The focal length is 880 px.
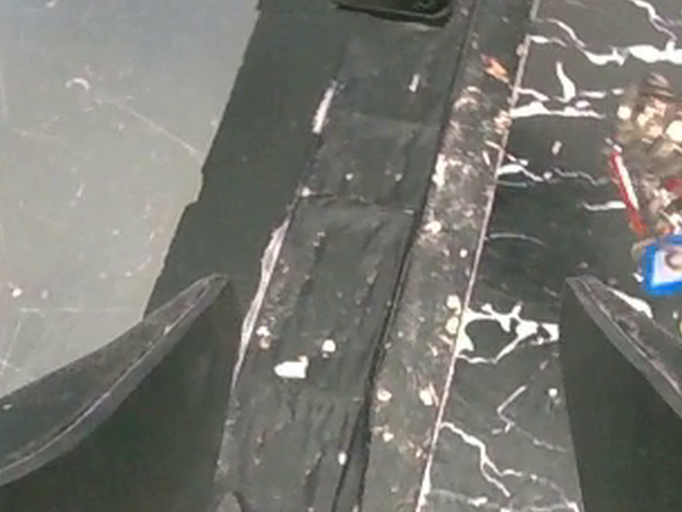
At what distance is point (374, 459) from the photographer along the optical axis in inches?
16.04

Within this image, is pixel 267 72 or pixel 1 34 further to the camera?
pixel 1 34

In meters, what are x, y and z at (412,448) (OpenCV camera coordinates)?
(0.033, 0.087, 0.405)

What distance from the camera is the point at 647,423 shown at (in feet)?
0.32

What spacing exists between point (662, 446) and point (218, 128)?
1.347 feet

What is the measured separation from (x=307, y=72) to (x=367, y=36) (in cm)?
4.0

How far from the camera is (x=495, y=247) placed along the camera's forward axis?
42.5cm

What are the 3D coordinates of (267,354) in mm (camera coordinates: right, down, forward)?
(-35, 46, 430)

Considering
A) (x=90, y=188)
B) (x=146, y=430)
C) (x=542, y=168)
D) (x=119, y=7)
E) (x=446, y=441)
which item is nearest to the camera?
(x=146, y=430)

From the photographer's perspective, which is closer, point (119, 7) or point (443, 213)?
point (443, 213)

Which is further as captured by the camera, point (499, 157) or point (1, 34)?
point (1, 34)

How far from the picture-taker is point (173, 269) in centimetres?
45.2

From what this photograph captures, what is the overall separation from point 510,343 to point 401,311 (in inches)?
2.21

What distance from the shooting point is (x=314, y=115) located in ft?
1.54

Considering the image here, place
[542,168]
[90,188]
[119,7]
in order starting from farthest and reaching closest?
[119,7] → [90,188] → [542,168]

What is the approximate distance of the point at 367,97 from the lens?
47.2 centimetres

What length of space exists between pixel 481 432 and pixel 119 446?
0.32m

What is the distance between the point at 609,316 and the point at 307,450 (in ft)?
1.00

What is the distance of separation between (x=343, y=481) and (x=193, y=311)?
29.4cm

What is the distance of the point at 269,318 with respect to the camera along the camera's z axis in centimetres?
43.6

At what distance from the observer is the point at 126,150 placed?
1.590 ft

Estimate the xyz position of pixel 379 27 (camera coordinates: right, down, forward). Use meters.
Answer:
(0.022, -0.128, 0.486)

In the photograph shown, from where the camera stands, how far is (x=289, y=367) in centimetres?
42.5
